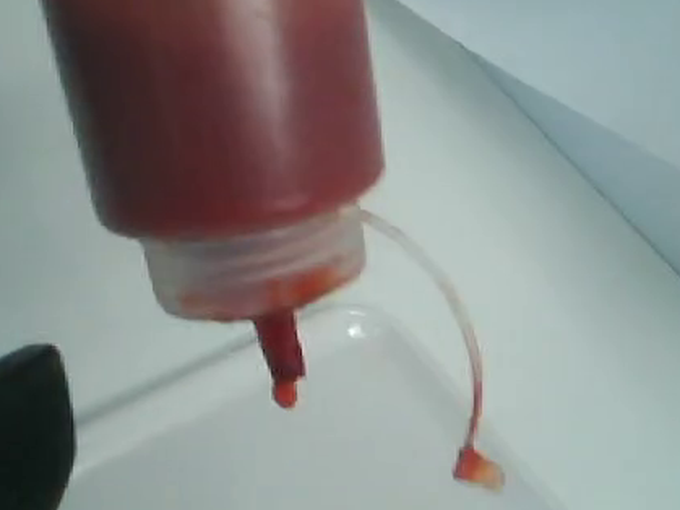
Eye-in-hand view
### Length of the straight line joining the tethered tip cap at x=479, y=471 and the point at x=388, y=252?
0.143m

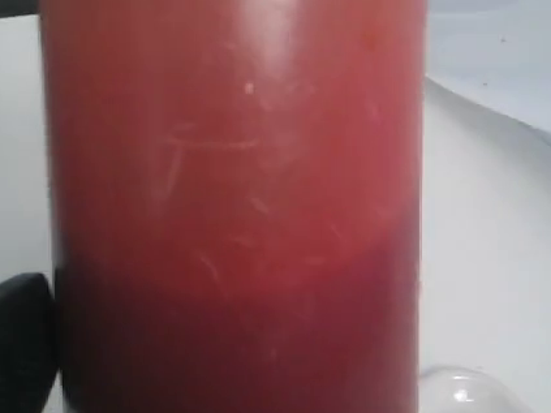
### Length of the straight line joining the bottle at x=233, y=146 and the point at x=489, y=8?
0.539m

